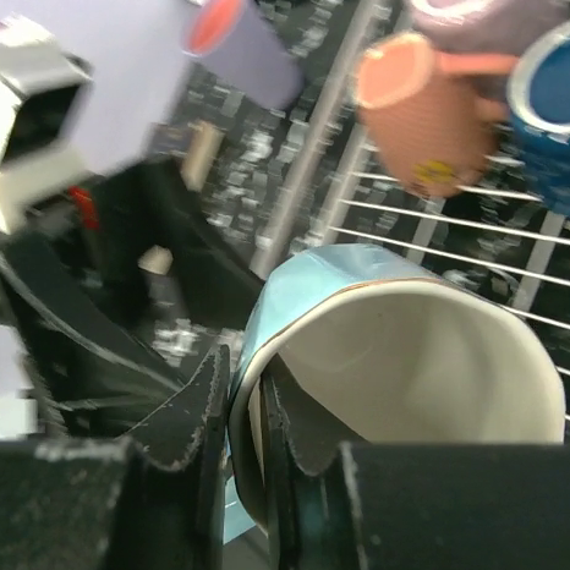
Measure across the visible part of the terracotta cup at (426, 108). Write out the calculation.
Physical size ≈ 10.0 cm
Endpoints: (407, 190), (440, 52)
Size in pixels = sqrt((440 - 407)^2 + (190 - 52)^2) = 142 px
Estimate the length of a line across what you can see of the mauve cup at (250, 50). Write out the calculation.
Physical size ≈ 7.4 cm
Endpoints: (228, 83), (268, 25)
Size in pixels = sqrt((268 - 228)^2 + (83 - 25)^2) = 70 px
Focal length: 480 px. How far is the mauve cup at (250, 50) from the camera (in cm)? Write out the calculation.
Distance from the camera = focal length * physical size / size in pixels = 480 * 7.4 / 70 = 50.7 cm
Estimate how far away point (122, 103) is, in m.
0.733
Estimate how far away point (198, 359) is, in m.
0.555
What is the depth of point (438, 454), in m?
0.033
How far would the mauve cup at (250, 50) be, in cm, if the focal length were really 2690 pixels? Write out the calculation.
Distance from the camera = focal length * physical size / size in pixels = 2690 * 7.4 / 70 = 284.4 cm
